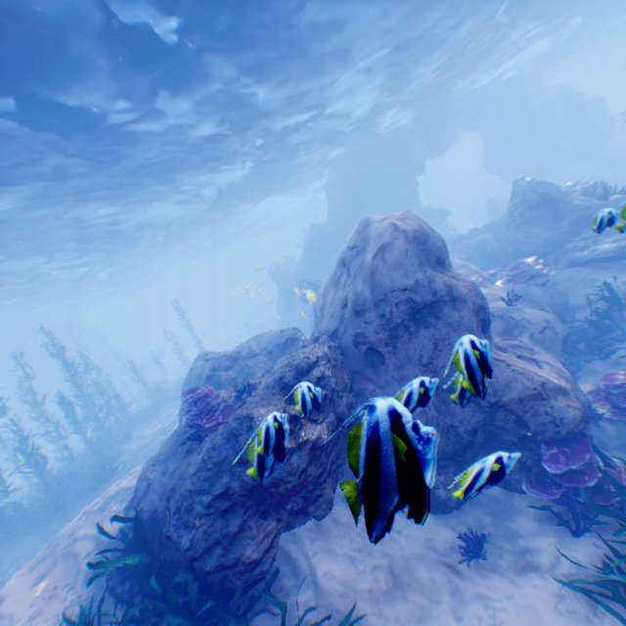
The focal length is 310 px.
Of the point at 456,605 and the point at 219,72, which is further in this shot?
the point at 219,72

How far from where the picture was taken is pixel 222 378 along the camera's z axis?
33.4 feet

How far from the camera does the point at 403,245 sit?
22.4ft

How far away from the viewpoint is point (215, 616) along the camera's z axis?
4.66 m

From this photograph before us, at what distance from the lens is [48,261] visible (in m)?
21.5

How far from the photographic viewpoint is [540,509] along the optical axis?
5617mm

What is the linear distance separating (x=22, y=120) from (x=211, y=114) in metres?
6.61

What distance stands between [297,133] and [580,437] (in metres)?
20.3

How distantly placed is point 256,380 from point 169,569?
357 cm

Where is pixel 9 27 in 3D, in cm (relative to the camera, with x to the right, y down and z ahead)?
(-674, -632, 694)

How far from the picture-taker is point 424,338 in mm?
6316

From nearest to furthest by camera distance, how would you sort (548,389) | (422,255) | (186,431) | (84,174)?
(548,389) < (422,255) < (186,431) < (84,174)

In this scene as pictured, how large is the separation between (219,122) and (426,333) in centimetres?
1392

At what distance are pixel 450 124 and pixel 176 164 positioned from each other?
2717 cm

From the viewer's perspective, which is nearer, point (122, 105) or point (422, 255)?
point (422, 255)

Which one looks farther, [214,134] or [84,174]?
[214,134]

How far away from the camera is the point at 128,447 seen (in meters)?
18.0

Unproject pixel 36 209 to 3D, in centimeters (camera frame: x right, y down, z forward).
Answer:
(-1286, -480, 1457)

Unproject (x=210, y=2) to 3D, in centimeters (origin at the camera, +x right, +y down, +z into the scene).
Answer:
(-278, -844, 851)

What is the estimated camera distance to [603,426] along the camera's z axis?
255 inches

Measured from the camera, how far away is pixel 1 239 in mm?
15719

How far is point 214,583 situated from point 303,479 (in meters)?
2.22

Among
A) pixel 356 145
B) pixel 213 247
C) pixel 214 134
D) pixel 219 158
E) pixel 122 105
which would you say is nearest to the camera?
pixel 122 105
